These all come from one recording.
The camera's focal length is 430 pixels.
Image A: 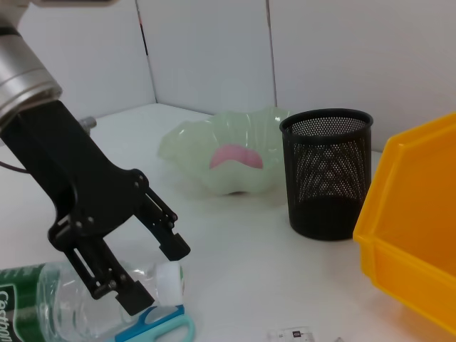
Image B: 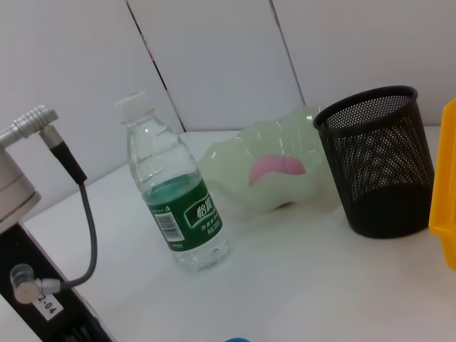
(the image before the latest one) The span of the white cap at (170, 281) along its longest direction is three centimetres.
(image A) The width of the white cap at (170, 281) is two centimetres.
